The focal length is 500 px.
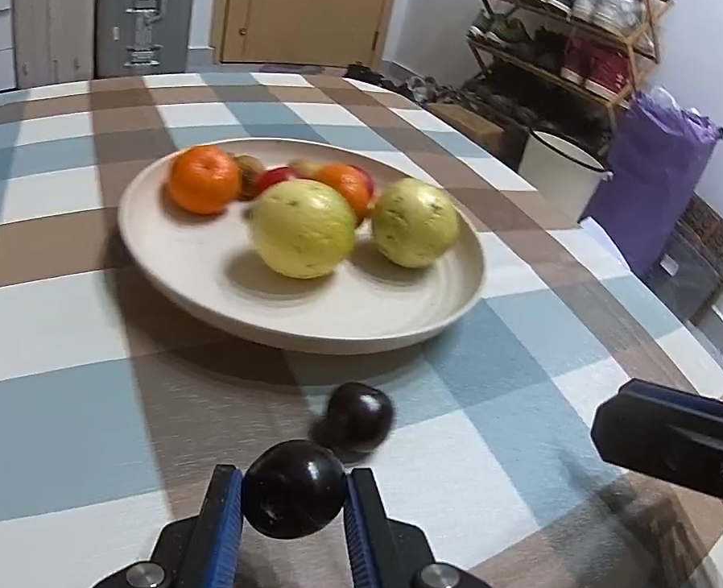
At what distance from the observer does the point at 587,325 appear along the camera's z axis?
32.1 centimetres

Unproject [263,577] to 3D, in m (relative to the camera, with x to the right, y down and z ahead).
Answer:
(-0.031, 0.095, 0.145)

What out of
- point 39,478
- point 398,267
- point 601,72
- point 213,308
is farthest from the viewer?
point 601,72

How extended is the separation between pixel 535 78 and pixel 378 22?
1.343m

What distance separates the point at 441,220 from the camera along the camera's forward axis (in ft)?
0.918

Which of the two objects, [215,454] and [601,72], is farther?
[601,72]

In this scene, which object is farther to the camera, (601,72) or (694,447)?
(601,72)

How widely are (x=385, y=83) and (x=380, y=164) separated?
2089 mm

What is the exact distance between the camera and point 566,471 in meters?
0.209

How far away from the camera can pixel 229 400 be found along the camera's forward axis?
0.201 meters

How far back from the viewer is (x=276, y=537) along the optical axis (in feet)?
0.380

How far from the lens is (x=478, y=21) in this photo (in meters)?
1.815

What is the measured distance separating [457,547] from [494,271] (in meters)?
0.210

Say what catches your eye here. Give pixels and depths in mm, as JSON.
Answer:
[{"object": "dark plum", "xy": [293, 499], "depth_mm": 112}, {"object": "orange", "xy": [204, 180], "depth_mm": 282}]

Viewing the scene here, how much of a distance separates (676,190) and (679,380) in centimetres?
127.5

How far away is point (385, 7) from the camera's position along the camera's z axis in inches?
104.55

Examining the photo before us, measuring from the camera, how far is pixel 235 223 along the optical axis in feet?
0.982

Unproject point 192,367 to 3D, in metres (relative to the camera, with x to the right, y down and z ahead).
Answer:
(-0.075, 0.032, 0.209)
